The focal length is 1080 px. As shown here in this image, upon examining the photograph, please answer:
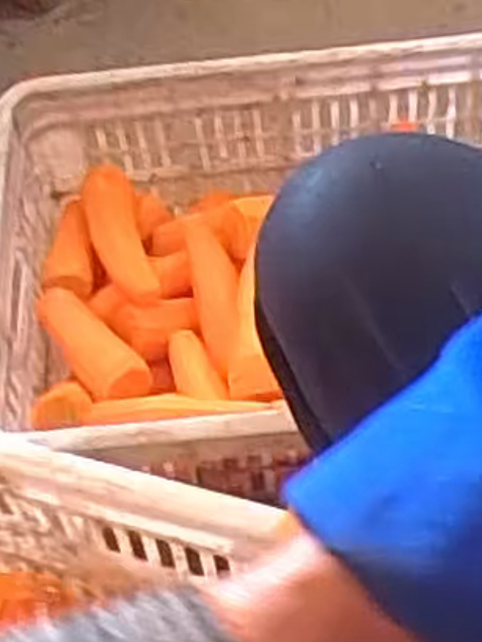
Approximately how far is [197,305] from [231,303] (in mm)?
29

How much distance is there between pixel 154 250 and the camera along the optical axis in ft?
3.140

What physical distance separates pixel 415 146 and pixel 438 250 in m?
0.054

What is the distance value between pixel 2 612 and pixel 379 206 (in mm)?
396

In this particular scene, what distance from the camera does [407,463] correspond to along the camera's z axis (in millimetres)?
323

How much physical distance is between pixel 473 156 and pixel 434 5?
0.984 meters

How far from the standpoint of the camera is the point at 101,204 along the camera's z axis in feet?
2.982

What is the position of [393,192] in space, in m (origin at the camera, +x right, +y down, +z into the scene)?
(0.065, -0.055, 0.462)

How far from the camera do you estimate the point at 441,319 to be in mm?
456

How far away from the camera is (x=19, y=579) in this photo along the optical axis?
2.334 feet

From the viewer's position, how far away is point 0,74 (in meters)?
1.390

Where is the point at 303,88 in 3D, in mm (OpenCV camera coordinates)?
(52, -189, 892)

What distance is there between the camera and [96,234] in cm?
89.2

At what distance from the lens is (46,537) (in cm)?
67.2

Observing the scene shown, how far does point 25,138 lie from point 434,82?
0.341 meters

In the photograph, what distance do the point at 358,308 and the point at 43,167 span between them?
543mm

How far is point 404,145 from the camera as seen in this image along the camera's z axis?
0.483m

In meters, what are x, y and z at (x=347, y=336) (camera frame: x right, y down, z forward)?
(0.046, 0.007, 0.468)
